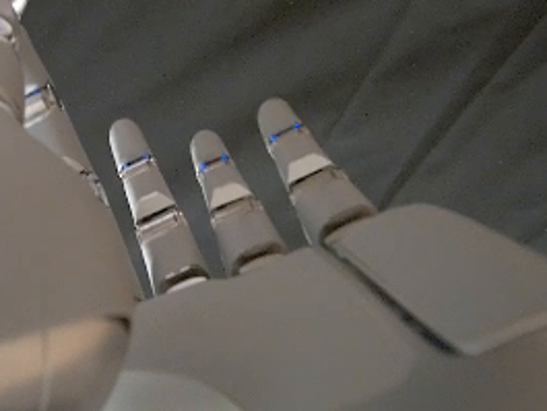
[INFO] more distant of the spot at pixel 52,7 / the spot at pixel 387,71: the spot at pixel 52,7
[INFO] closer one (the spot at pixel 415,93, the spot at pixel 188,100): the spot at pixel 415,93
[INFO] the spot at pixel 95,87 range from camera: 0.706 meters
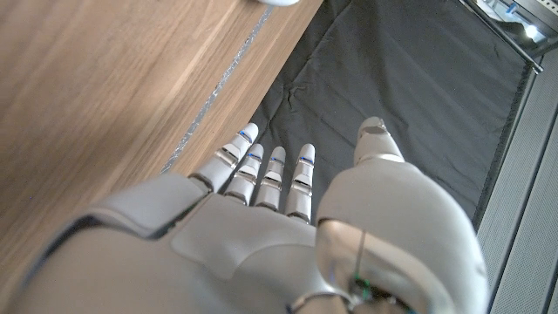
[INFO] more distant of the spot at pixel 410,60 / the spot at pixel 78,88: the spot at pixel 410,60
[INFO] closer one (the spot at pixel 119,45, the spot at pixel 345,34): the spot at pixel 119,45
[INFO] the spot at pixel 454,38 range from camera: 0.735 meters
